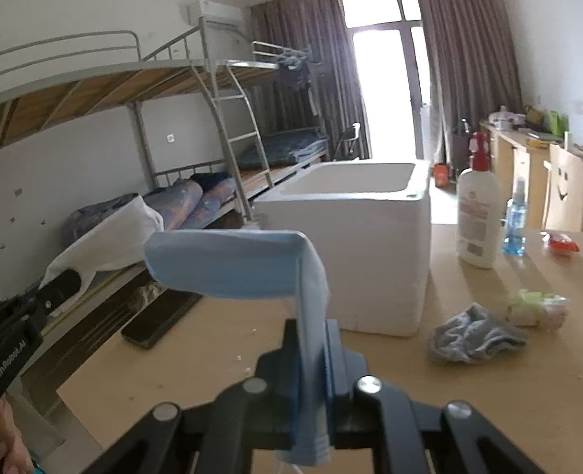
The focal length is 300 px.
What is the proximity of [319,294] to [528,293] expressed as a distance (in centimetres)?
30.9

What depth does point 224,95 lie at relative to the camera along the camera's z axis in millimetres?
3276

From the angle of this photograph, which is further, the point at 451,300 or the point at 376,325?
the point at 451,300

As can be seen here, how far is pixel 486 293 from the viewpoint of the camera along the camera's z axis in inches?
12.62

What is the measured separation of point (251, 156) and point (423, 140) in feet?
6.897

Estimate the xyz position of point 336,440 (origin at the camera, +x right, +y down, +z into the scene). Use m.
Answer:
(0.010, 0.050, 0.060)

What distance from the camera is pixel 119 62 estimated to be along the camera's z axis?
2005mm

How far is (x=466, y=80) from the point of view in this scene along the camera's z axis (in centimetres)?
254.6

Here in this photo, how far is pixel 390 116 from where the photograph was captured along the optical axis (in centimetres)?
332.6

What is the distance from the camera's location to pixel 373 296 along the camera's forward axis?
11.27 inches

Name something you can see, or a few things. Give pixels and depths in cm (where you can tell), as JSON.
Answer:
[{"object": "red packet", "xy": [561, 243], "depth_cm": 32.7}, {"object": "white lotion bottle", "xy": [477, 214], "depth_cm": 34.3}, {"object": "worktop", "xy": [549, 406]}, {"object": "grey crumpled cloth", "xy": [473, 339], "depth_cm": 24.2}, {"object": "small blue spray bottle", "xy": [514, 224], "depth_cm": 36.4}, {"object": "blue face mask", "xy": [238, 270], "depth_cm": 11.2}]

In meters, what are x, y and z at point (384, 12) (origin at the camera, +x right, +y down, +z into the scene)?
(1.083, -2.831, 2.732)

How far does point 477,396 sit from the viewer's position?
0.198m

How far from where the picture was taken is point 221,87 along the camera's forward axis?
9.927ft

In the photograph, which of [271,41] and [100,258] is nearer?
[100,258]

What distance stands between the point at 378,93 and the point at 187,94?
7.406 ft

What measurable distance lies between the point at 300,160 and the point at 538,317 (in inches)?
118.09

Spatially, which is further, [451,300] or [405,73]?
[405,73]
